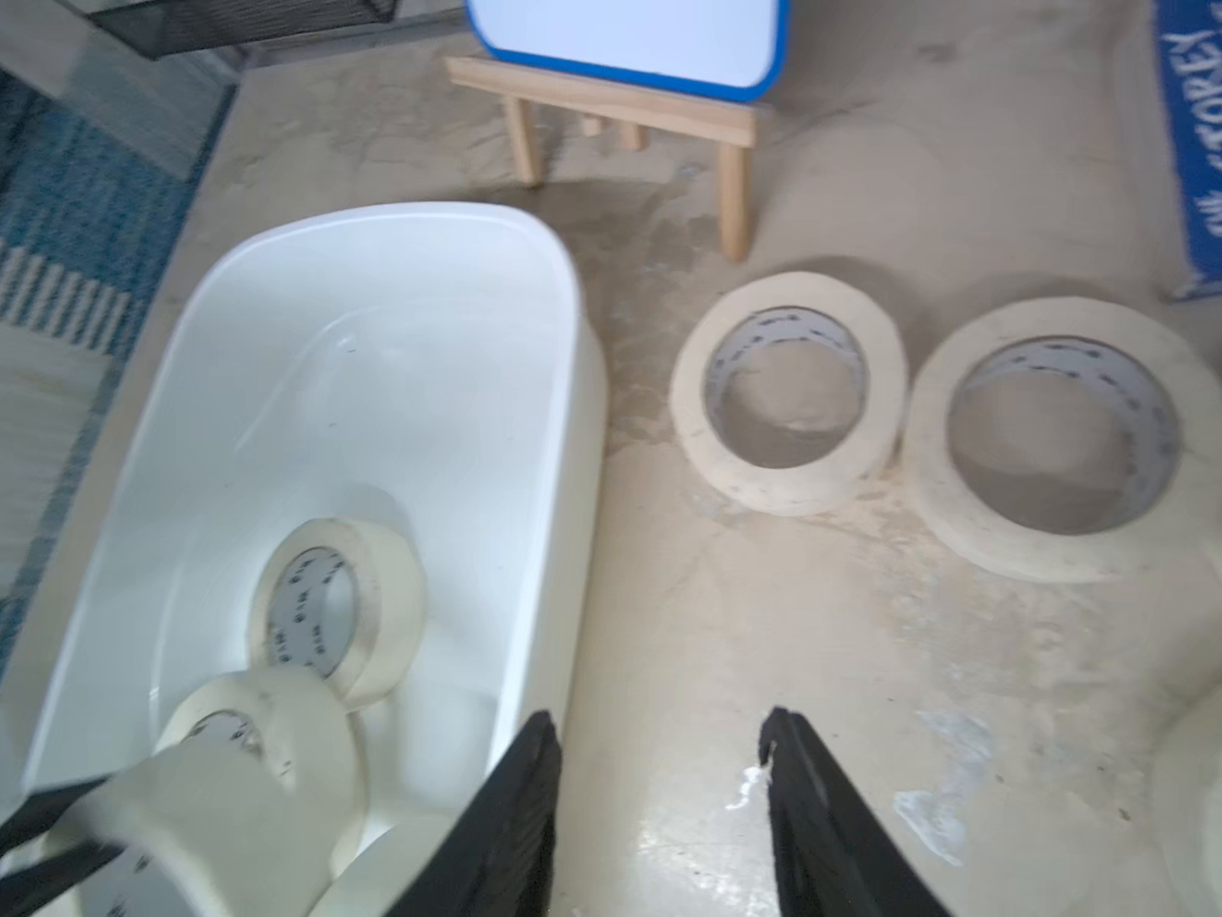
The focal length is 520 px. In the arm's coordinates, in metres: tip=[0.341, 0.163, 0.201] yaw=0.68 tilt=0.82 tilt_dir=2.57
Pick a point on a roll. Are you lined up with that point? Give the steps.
Roll: pixel (1094, 341)
Going straight down, the gripper lands at: (784, 671)
Gap right in the picture ≈ 0.142 m
Gap up in the picture ≈ 0.130 m
Picture right, in the arm's axes = (cos(yaw), sin(yaw)) = (cos(0.68), sin(0.68)) = (0.778, 0.629)
Picture up, in the arm's axes = (-sin(yaw), cos(yaw)) = (-0.629, 0.778)
Move = gap right × picture right + gap up × picture up = 0.142 × (0.778, 0.629) + 0.130 × (-0.629, 0.778) = (0.029, 0.190) m
Target = tip + move = (0.341, 0.163) + (0.029, 0.190) = (0.370, 0.353) m
Distance to move = √(0.029² + 0.190²) = 0.192 m
Lined up (within 0.02 m)? 0.192 ≥ 0.02, so no
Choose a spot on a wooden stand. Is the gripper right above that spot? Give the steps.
Wooden stand: pixel (605, 100)
Going straight down, the gripper lands at: (784, 671)
Gap right in the picture ≈ -0.067 m
Gap up in the picture ≈ 0.270 m
Picture right, in the arm's axes = (cos(yaw), sin(yaw)) = (cos(0.68), sin(0.68)) = (0.778, 0.629)
Picture up, in the arm's axes = (-sin(yaw), cos(yaw)) = (-0.629, 0.778)
Move = gap right × picture right + gap up × picture up = -0.067 × (0.778, 0.629) + 0.270 × (-0.629, 0.778) = (-0.222, 0.168) m
Target = tip + move = (0.341, 0.163) + (-0.222, 0.168) = (0.119, 0.331) m
Distance to move = √((-0.222)² + 0.168²) = 0.278 m
Lined up (within 0.02 m)? 0.278 ≥ 0.02, so no
